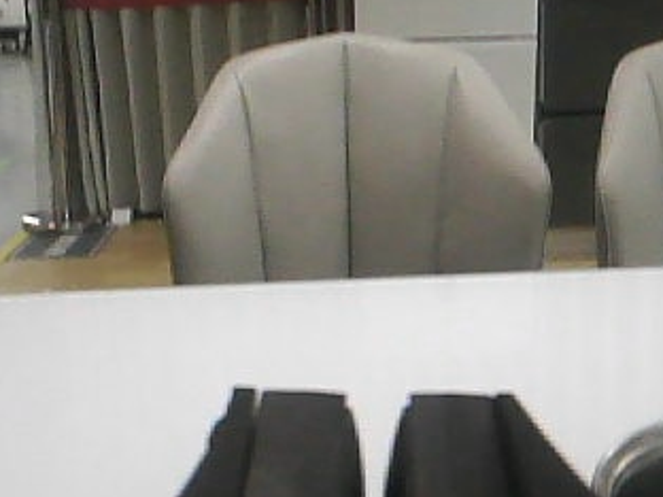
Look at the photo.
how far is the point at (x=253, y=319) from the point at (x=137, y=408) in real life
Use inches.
Approx. 6.5 in.
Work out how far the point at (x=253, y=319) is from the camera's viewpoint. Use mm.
Approx. 815 mm.
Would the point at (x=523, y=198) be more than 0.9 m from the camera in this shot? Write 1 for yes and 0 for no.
1
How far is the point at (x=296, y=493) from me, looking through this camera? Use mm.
Approx. 92 mm.
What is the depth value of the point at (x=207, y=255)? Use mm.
Approx. 1265 mm.
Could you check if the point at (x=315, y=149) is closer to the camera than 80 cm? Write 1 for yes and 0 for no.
0
